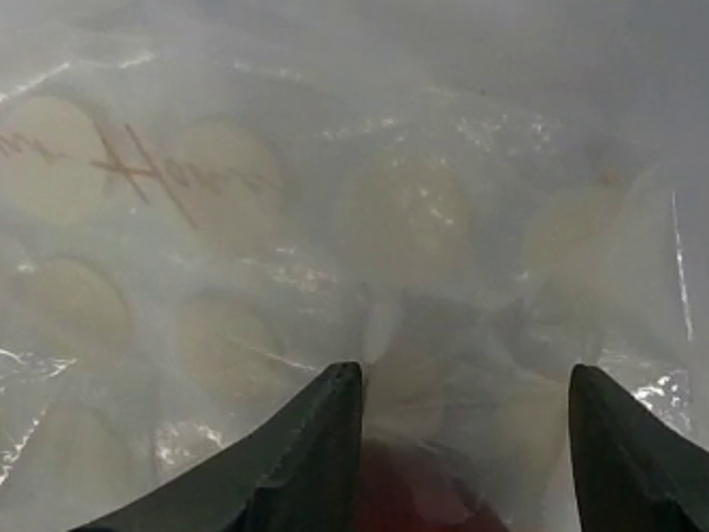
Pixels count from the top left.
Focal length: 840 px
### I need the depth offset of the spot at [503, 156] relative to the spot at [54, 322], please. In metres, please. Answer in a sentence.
My estimate is -0.027m.

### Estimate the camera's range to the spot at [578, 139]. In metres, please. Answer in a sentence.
It's about 0.163m away.

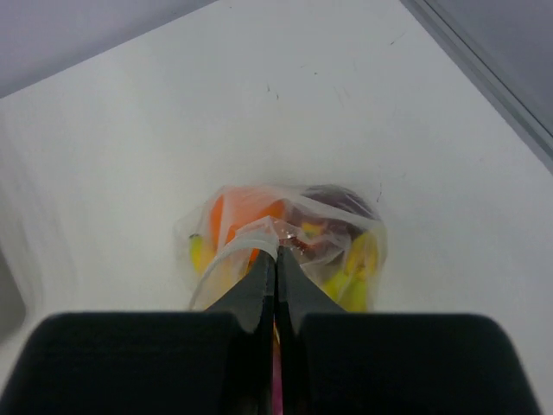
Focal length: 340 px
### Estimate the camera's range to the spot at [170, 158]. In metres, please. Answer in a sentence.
It's about 0.437m away.

